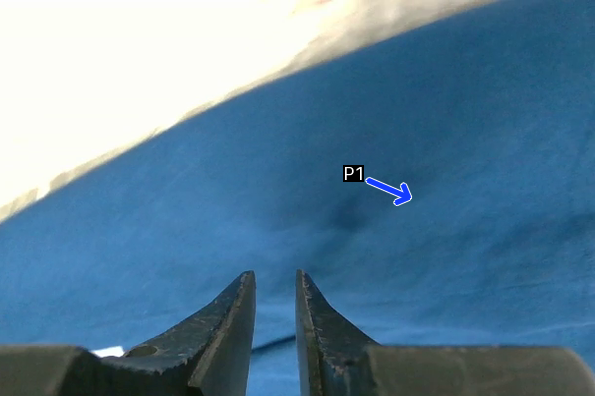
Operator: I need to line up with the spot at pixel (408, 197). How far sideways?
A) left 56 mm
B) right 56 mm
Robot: B
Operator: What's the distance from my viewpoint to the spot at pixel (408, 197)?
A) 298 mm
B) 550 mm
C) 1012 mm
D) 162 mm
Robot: D
